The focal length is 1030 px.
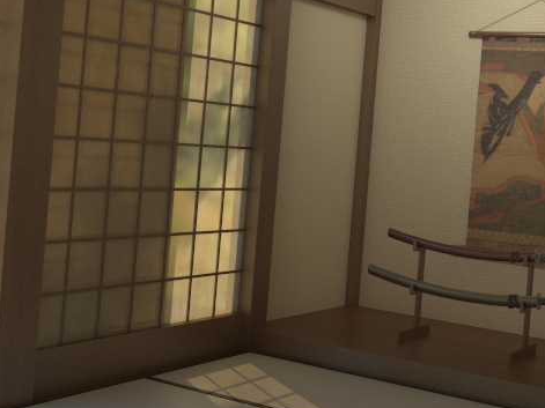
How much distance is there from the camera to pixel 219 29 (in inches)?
231

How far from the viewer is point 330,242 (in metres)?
7.20

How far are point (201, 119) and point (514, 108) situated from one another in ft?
7.43

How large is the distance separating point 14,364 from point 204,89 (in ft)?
6.37

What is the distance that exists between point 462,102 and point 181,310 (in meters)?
2.54

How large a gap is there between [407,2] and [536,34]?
99 cm

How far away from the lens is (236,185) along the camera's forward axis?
20.3 ft

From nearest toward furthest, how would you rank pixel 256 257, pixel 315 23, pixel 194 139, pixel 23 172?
pixel 23 172 → pixel 194 139 → pixel 256 257 → pixel 315 23

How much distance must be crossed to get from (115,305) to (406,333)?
1926 millimetres

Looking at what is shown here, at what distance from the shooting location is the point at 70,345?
16.5 feet

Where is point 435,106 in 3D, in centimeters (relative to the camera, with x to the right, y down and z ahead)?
(114, -68, 715)

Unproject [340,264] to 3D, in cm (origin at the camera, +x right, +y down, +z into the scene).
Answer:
(49, 42, 737)

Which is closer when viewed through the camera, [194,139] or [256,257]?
[194,139]

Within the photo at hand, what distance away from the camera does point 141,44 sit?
5.29 meters

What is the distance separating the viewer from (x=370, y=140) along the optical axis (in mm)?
7409

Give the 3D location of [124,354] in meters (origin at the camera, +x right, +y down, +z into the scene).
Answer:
(-0.77, 0.77, 5.37)

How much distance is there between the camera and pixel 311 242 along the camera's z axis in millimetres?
6982

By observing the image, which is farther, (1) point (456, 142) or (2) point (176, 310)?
(1) point (456, 142)

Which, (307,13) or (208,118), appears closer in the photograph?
(208,118)

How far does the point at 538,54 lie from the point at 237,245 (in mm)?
2371

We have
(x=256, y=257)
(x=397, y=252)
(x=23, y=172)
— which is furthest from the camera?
(x=397, y=252)

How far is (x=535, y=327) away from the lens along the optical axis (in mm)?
6816

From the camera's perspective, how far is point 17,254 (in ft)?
15.1
